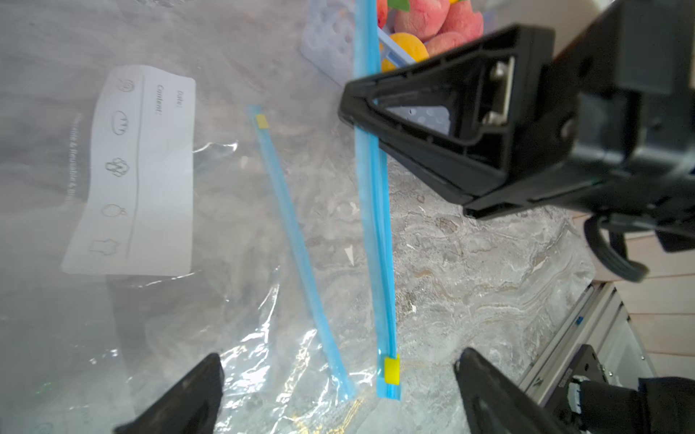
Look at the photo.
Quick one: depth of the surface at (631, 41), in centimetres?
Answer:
The depth is 7 centimetres.
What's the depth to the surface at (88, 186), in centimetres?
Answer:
17 centimetres.
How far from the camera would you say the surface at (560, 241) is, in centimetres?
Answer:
The camera is 45 centimetres from the surface at (560, 241).
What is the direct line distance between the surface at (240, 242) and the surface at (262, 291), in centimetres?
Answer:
approx 4 centimetres
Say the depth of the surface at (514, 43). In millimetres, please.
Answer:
The surface at (514, 43) sits about 97 millimetres away.
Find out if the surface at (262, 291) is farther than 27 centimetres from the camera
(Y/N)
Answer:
N
